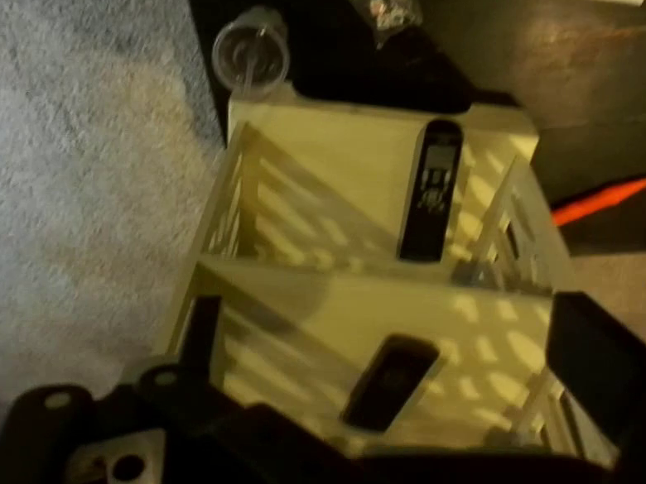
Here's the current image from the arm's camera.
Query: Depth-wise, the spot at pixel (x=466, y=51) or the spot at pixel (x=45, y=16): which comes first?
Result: The spot at pixel (x=466, y=51) is nearer.
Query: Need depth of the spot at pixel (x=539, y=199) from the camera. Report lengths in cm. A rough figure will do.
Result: Approximately 72 cm.
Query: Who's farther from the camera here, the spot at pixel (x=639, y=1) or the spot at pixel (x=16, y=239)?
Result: That's the spot at pixel (x=16, y=239).
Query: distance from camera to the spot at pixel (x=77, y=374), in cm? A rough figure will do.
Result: Somewhere near 200 cm.
